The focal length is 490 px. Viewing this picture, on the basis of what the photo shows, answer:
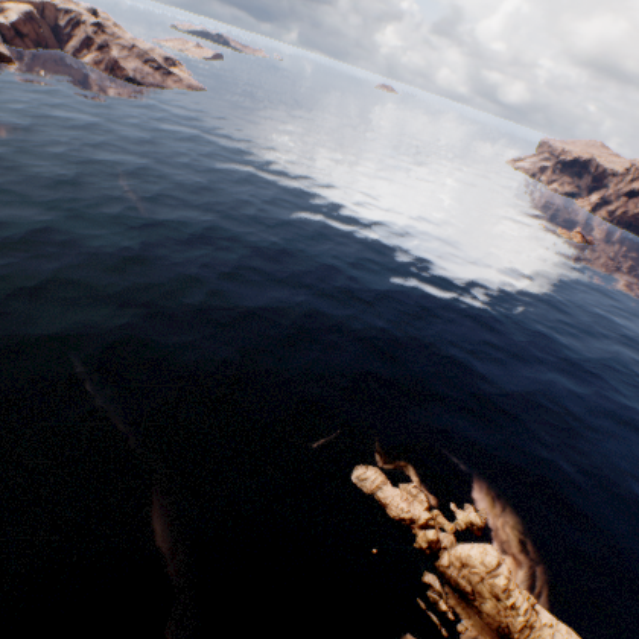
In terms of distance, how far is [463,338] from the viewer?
5758 cm

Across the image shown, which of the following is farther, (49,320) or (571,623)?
(49,320)

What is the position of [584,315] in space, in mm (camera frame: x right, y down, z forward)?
(39169, -124, 77676)

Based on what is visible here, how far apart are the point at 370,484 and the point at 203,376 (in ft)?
48.8

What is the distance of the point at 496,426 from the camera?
4414 centimetres

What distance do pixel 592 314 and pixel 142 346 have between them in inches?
2726

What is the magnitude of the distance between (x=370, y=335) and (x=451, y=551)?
25.4 metres

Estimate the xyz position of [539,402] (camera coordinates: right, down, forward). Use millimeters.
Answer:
(21686, 8451, 50318)

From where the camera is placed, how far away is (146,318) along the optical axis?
4099cm

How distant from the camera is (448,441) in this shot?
3980 cm

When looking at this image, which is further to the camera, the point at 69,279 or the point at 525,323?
the point at 525,323

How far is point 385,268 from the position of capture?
68.9 meters

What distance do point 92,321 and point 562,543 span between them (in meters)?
38.7

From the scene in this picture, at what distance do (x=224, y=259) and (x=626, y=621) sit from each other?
1840 inches

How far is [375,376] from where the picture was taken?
44763 millimetres

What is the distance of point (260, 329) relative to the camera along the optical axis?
45392 millimetres

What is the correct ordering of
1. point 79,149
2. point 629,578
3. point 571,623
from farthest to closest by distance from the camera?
point 79,149
point 629,578
point 571,623

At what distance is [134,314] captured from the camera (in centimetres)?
4099

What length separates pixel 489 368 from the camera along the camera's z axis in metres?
53.2

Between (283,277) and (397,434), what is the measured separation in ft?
81.5

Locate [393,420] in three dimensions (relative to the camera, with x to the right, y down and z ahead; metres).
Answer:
(5.96, 8.35, 39.93)

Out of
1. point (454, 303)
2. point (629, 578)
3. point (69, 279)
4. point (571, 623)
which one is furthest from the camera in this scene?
point (454, 303)

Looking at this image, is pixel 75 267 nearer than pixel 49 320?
No
